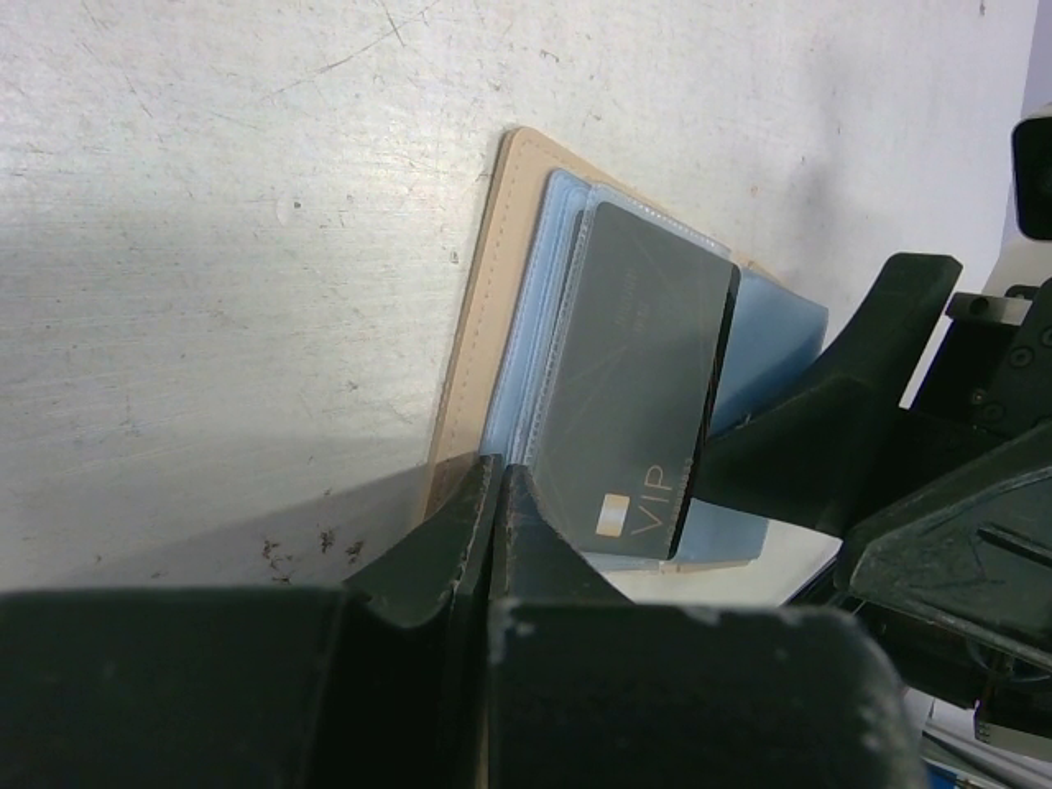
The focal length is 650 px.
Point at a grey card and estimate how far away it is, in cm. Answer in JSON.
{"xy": [622, 415], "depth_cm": 17.1}
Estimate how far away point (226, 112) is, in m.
0.103
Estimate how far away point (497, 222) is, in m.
0.143
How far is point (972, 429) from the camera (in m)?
0.195
